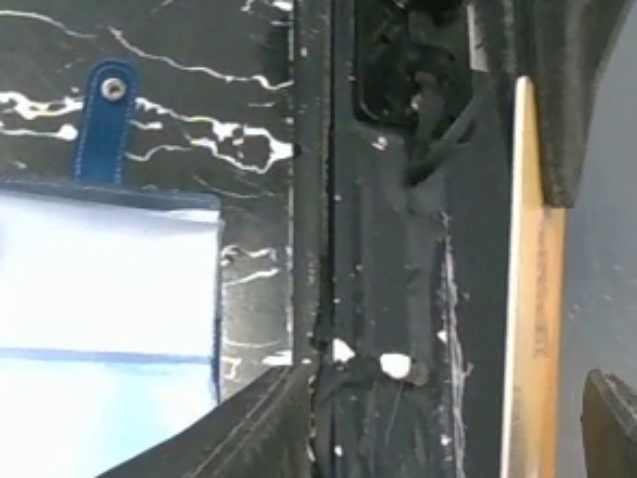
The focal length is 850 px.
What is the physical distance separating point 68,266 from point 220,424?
0.836 ft

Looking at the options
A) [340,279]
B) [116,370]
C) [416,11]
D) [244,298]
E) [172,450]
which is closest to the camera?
[172,450]

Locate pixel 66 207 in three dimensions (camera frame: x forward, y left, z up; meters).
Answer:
(0.351, 0.096, 0.012)

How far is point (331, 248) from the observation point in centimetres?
42.6

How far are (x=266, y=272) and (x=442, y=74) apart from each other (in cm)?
16.0

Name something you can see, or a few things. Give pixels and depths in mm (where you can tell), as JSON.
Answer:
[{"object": "card holder", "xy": [79, 344], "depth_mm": 355}, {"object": "credit card", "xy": [527, 322]}]

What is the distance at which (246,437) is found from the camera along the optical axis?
4.25 inches

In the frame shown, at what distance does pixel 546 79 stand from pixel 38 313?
0.837 feet

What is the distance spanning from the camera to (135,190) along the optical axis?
0.39 meters

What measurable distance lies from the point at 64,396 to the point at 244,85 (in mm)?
175

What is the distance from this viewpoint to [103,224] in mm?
356

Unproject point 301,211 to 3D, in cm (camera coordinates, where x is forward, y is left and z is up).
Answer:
(42.4, 0.7, 1.3)

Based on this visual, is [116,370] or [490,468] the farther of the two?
[490,468]

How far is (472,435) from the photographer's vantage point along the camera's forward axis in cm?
41.3

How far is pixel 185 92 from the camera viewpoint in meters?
0.42

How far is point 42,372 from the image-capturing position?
0.35 m

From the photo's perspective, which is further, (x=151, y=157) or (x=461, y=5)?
(x=461, y=5)

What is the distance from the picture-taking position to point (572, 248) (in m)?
0.48
